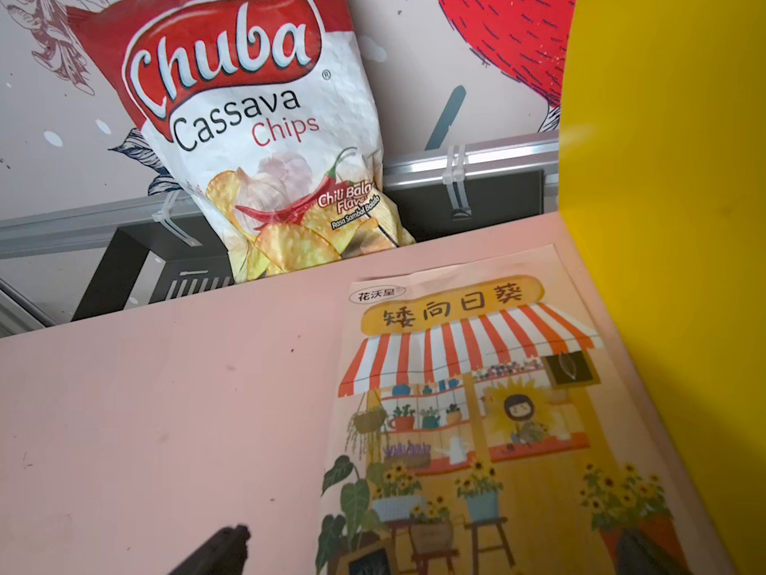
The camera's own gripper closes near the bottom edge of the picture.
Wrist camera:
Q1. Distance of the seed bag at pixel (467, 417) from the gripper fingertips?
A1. Approx. 51 mm

